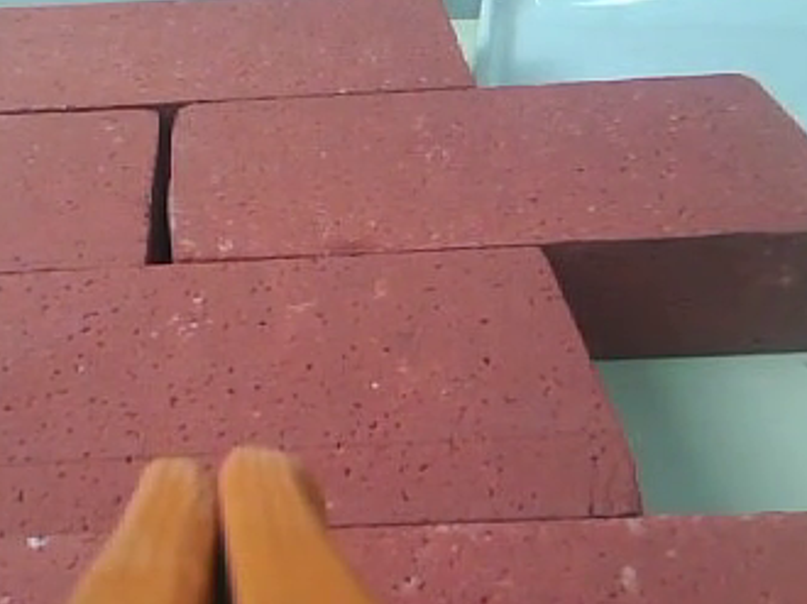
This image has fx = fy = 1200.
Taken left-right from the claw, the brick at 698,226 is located 0.158 m right.
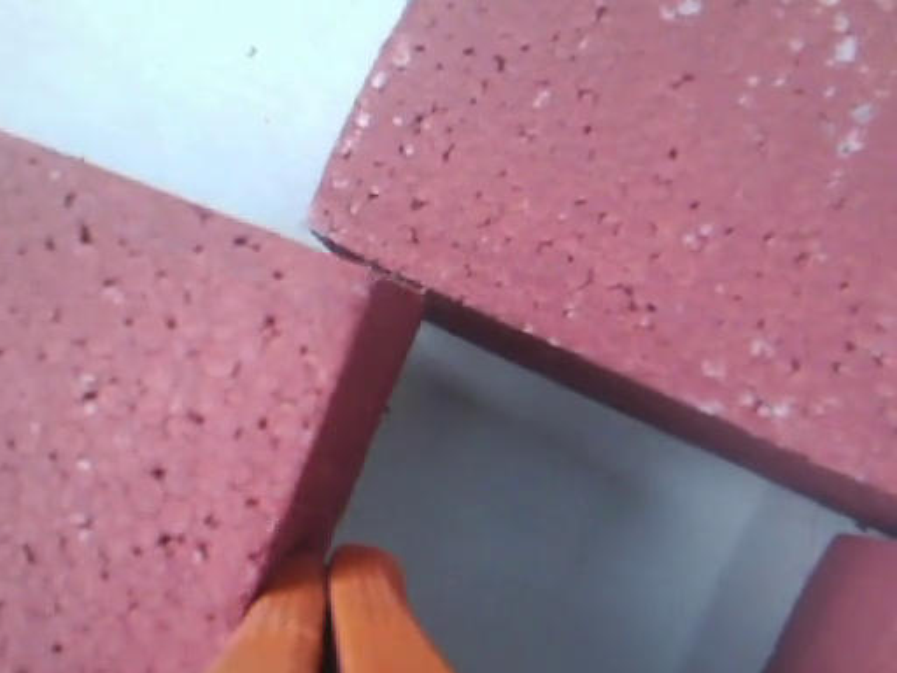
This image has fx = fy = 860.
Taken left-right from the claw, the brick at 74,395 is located 0.033 m left.
